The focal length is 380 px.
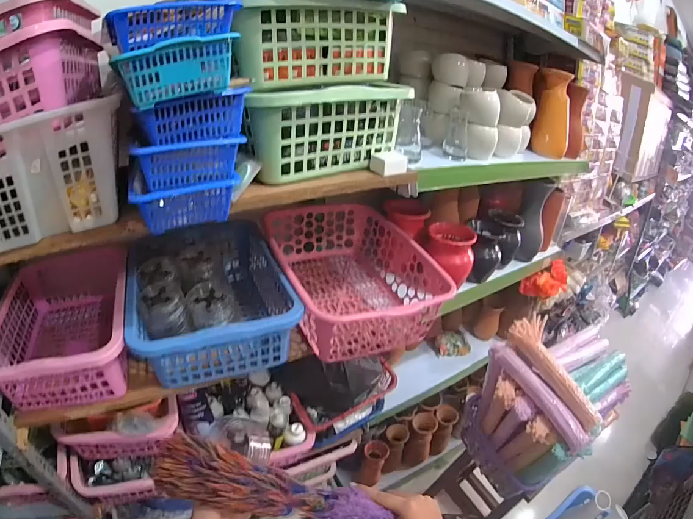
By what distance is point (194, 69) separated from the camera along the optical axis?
0.987ft

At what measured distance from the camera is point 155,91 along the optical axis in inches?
11.45

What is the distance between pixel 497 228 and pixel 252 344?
76.6 centimetres

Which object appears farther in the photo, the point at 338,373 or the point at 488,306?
the point at 488,306

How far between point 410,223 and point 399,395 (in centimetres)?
51.6

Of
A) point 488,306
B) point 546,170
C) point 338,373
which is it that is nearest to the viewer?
point 338,373

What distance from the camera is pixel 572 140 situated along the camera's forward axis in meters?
0.987

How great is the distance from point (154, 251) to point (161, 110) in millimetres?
530

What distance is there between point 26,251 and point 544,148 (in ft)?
4.023

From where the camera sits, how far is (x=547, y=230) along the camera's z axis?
47.08 inches

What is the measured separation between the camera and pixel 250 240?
91.1 cm

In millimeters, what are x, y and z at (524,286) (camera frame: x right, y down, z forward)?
(645, 91, 1231)

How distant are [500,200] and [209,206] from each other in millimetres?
939

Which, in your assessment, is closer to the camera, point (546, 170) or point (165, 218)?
point (165, 218)

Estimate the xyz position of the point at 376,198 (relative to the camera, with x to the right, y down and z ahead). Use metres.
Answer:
(0.087, -0.171, 1.045)

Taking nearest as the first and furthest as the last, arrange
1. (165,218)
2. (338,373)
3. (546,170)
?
1. (165,218)
2. (338,373)
3. (546,170)

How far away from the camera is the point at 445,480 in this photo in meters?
1.075

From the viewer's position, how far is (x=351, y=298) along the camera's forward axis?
34.89 inches

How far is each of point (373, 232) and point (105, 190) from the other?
721 mm

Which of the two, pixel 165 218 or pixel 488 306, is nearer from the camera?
pixel 165 218

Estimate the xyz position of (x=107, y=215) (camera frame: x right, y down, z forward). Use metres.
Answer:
(-0.298, -0.059, 0.401)

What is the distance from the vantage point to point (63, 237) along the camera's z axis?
37.6 cm

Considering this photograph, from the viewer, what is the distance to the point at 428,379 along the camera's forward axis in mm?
1173
